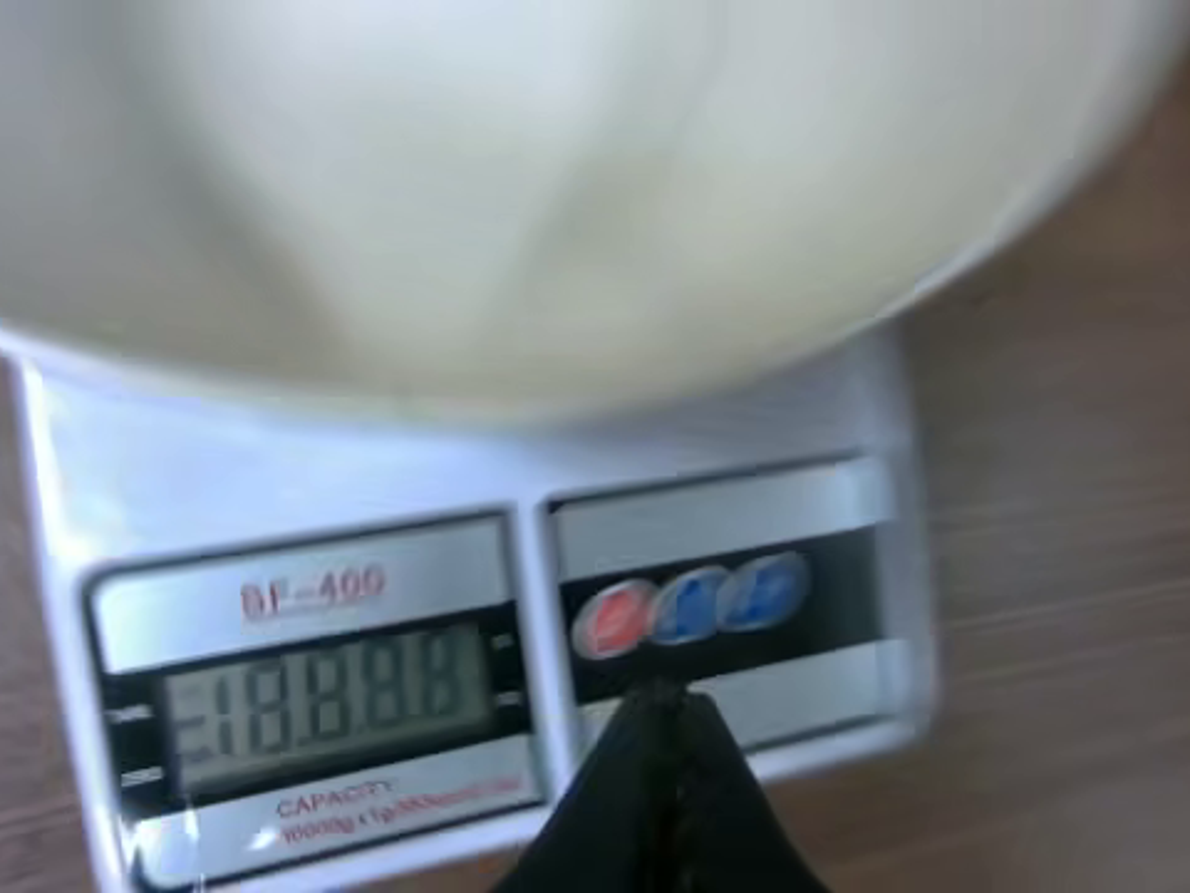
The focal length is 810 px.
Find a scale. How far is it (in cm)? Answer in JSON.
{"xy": [365, 606], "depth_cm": 13.6}
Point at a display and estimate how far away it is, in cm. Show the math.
Location: (311, 705)
Edge pixels: (317, 649), (340, 758)
Size in pixels = √((340 - 317)² + (758 - 649)²) = 111 px
Real size ≈ 1.9 cm
Distance from the camera = focal length · real size / size in pixels = 810 · 1.9 / 111 = 13.9 cm
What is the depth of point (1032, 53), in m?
0.09
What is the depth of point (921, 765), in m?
0.18
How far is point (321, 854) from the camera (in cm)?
13.6
